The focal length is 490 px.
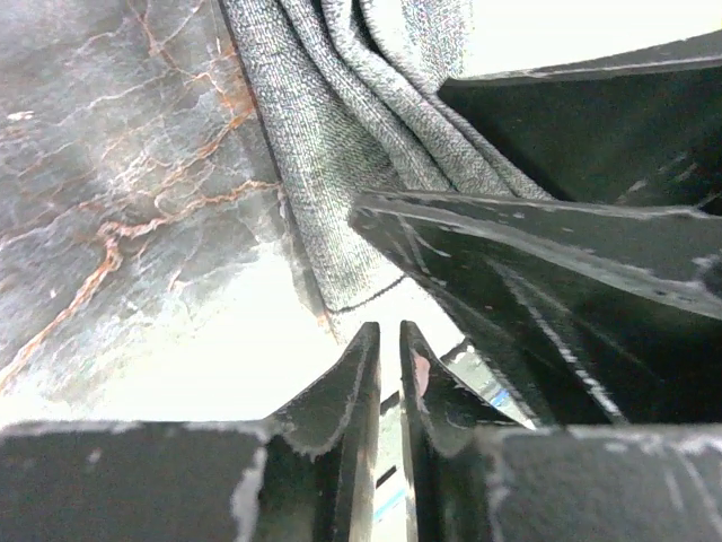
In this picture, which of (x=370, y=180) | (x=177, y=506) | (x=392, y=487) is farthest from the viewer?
(x=392, y=487)

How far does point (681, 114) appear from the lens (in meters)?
0.103

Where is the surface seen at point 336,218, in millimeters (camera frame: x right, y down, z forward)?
(-7, -16, 150)

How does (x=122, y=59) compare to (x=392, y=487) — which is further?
(x=392, y=487)

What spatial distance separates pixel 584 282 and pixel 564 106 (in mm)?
56

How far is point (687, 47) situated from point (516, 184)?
0.184 ft

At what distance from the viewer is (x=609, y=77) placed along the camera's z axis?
106 millimetres

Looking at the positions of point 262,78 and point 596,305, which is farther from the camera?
point 262,78

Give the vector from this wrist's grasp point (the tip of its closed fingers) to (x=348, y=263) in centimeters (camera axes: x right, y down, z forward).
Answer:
(-1.2, -2.1, 1.0)

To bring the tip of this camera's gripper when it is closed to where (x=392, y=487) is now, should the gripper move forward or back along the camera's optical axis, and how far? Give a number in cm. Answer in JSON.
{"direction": "forward", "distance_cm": 9.5}

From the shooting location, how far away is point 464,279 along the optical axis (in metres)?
0.107

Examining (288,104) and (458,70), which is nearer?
(288,104)

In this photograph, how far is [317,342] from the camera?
176 millimetres

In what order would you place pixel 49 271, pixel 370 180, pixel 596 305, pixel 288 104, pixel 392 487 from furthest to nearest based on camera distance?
pixel 392 487
pixel 370 180
pixel 288 104
pixel 49 271
pixel 596 305

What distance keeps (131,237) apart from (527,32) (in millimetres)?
179

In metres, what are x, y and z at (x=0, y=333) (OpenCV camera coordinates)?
(-0.076, 0.013, 0.108)

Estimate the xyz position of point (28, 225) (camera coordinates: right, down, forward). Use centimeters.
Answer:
(-6.8, -0.9, 10.5)

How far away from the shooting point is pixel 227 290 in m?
0.143

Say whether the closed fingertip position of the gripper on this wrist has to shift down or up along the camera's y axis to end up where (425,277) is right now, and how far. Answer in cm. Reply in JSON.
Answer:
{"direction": "up", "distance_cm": 1.8}

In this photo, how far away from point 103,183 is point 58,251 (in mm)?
17

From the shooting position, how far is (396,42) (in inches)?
5.45

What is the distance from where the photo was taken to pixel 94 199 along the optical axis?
11.1 cm

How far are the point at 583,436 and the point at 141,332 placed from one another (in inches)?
4.76

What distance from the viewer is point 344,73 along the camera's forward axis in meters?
0.133

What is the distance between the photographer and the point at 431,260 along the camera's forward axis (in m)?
0.109

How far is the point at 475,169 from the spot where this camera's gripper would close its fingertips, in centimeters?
5.8
